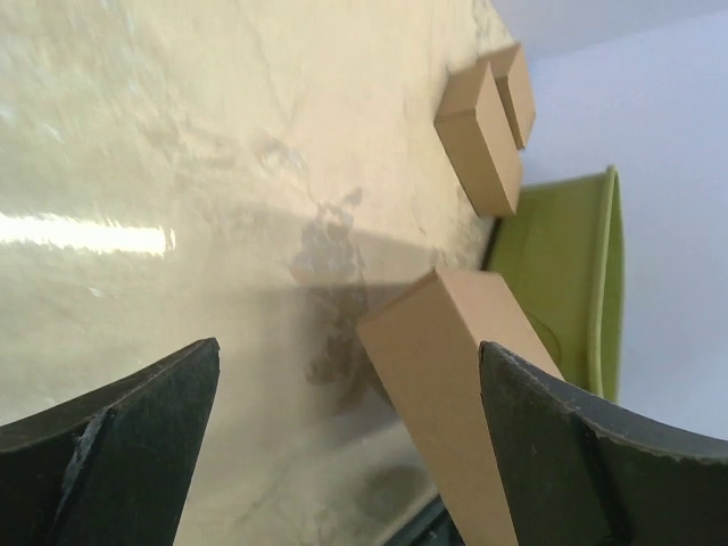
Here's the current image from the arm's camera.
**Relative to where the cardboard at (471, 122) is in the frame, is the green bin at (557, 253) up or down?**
down

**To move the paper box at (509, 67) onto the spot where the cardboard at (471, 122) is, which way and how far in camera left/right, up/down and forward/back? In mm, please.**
68 millimeters to the left, 100 millimeters down, 76 millimeters back

